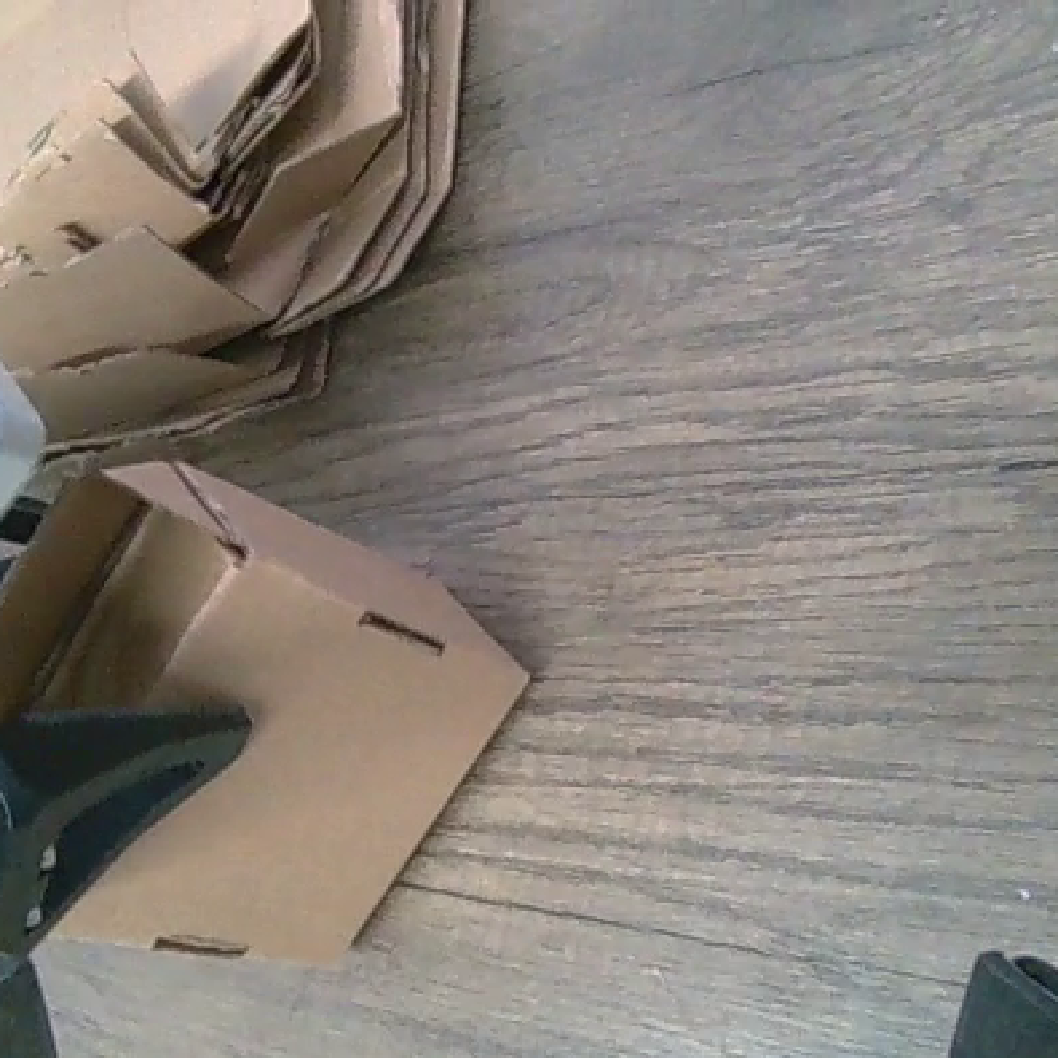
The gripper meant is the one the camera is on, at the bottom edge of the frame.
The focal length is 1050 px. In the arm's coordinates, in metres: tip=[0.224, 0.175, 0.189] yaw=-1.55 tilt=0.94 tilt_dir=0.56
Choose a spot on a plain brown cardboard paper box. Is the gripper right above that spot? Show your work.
Plain brown cardboard paper box: at (164, 590)
Where the gripper would land: (951, 1009)
Gap right in the image ≈ -0.138 m
Gap up in the image ≈ 0.092 m
Image right, in the arm's axes = (cos(yaw), sin(yaw)) = (cos(-1.55), sin(-1.55)) = (0.021, -1.000)
Image up, in the arm's axes = (-sin(yaw), cos(yaw)) = (1.000, 0.021)
Move = gap right * image right + gap up * image up = -0.138 * (0.021, -1.000) + 0.092 * (1.000, 0.021) = (0.089, 0.140) m
Goal = tip + move = (0.224, 0.175) + (0.089, 0.140) = (0.313, 0.315) m
Length of the move = sqrt(0.089^2 + 0.140^2) = 0.166 m
Lined up (within 0.02 m)? 0.166 >= 0.02, so no
